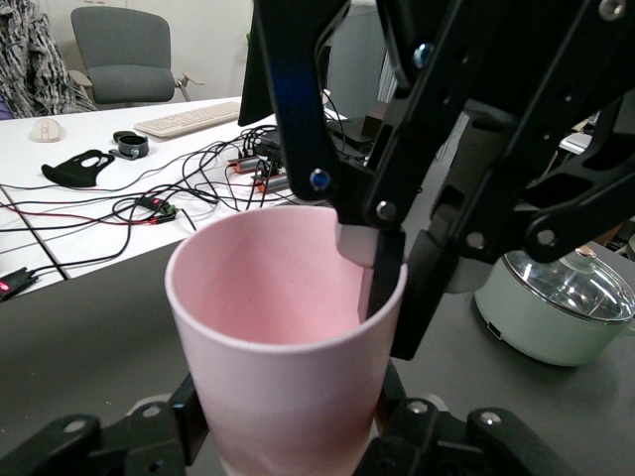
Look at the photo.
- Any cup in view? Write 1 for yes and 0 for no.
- 1
